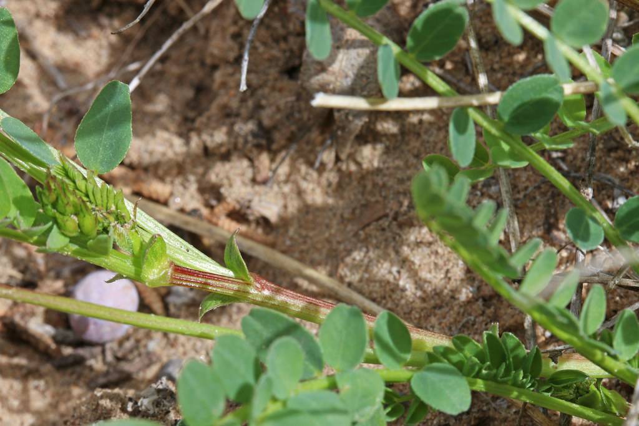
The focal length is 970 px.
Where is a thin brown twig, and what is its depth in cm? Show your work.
Location: (259, 253)
Edges: (140, 201), (382, 309)
Apparent size = sqrt((382 - 140)**2 + (309 - 201)**2) = 265 px
Actual size ~ 4.2 cm
Depth = focal length * actual size / apparent size = 970 * 4.2 / 265 = 15.4 cm
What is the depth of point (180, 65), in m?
0.173
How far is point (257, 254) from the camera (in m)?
0.155
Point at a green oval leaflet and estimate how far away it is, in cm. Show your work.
Location: (106, 129)
Edges: (94, 170), (120, 82)
Apparent size = sqrt((120 - 94)**2 + (170 - 82)**2) = 92 px
Actual size ~ 1.1 cm
Depth = focal length * actual size / apparent size = 970 * 1.1 / 92 = 11.6 cm
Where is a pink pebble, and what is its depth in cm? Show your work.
Location: (104, 298)
Edges: (89, 341), (114, 273)
Apparent size = sqrt((114 - 89)**2 + (341 - 273)**2) = 72 px
Actual size ~ 1.2 cm
Depth = focal length * actual size / apparent size = 970 * 1.2 / 72 = 16.2 cm
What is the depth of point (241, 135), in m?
0.162
